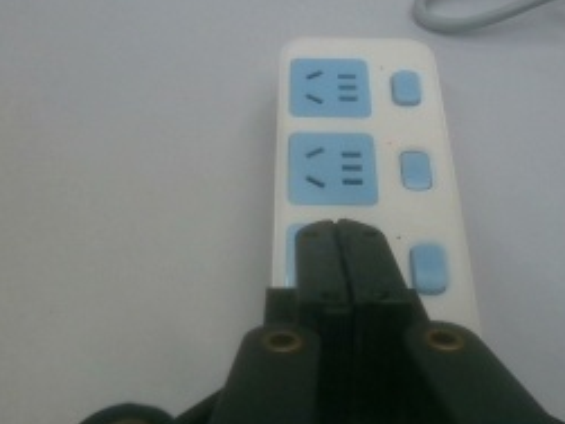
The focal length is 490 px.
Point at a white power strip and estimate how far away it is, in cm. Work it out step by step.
Position in the image: (363, 149)
Opposite edges: (275, 186), (455, 186)
Span in the image = 455 − 275 = 180 px
Real span ≈ 7.0 cm
Depth = focal length × real span / span in the image = 490 × 7.0 / 180 = 19.1 cm
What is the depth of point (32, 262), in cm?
19.9
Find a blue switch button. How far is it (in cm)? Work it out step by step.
Position in the image: (426, 255)
Opposite edges: (429, 244), (429, 294)
Span in the image = 294 − 244 = 50 px
Real span ≈ 1.8 cm
Depth = focal length × real span / span in the image = 490 × 1.8 / 50 = 17.6 cm
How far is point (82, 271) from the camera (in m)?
0.20
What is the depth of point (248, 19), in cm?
27.0
